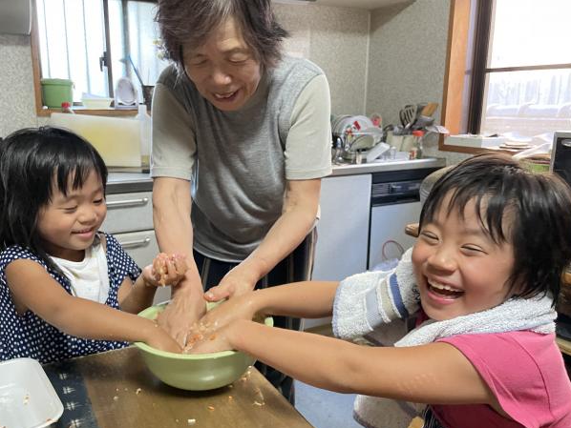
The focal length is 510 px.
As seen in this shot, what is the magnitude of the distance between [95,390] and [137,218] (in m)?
1.48

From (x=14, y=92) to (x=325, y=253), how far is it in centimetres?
178

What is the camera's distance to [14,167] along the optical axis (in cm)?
102

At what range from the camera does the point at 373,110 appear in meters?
3.50

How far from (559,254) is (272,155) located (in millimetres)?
737

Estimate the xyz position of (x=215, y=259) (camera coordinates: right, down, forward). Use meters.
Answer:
(-0.20, 0.13, 1.46)

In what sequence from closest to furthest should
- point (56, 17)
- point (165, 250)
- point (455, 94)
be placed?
point (165, 250) < point (56, 17) < point (455, 94)

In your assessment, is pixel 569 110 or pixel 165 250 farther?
pixel 569 110

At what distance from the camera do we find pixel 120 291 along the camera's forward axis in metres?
1.23

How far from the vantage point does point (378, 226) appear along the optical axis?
9.72ft

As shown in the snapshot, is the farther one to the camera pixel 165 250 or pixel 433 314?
pixel 165 250

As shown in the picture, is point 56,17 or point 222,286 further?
point 56,17

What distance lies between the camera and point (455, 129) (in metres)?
3.09

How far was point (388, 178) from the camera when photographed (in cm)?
291

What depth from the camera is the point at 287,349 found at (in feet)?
2.64

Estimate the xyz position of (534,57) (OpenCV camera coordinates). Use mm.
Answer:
(1344, -847, 2806)

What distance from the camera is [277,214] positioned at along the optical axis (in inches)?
56.6

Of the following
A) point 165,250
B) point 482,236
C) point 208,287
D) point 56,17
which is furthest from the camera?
point 56,17

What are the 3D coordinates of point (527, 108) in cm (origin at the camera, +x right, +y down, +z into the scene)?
(133, -58, 286)

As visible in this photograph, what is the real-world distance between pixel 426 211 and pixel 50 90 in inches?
88.9

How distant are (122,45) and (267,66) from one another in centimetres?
184

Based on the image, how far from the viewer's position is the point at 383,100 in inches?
135

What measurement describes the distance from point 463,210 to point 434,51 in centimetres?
253
